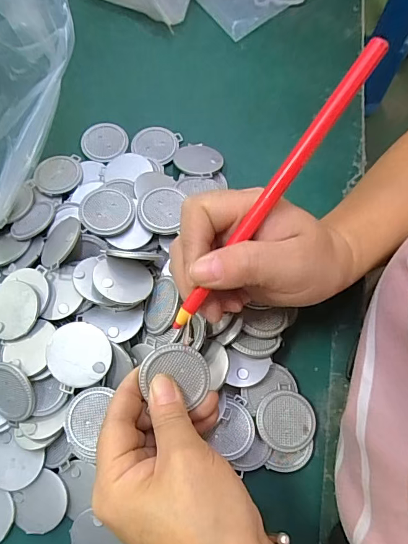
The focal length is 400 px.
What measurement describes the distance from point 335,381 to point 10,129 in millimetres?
291

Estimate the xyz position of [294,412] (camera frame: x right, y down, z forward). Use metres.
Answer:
(0.060, 0.097, 0.272)

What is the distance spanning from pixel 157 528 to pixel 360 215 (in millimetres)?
214

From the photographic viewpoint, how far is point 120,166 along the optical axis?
1.109 feet

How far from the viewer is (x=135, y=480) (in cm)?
17.8

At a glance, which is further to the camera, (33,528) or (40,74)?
(40,74)

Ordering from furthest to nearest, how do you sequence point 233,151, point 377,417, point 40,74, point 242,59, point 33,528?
1. point 242,59
2. point 233,151
3. point 40,74
4. point 33,528
5. point 377,417

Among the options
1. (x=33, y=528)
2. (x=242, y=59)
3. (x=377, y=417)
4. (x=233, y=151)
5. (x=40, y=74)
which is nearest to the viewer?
(x=377, y=417)

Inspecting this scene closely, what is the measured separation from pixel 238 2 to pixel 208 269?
347mm

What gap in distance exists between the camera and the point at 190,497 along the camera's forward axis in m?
0.168

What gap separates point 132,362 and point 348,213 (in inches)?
6.52

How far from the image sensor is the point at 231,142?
1.227ft

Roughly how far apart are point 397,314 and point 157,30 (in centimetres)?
35.3

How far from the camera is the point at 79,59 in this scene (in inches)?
15.83

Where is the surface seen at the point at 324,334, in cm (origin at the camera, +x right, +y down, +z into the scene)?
(8.8, 4.9, 31.0)

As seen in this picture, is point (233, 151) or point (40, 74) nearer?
point (40, 74)

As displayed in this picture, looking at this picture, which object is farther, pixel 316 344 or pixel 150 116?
pixel 150 116

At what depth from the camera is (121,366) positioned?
247 millimetres

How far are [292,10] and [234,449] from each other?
1.363 feet

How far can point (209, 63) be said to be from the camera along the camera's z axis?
410 millimetres

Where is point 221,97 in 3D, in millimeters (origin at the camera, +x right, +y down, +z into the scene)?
(13, -157, 395)

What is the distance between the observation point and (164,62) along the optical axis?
406 mm

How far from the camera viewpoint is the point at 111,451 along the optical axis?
0.189 m
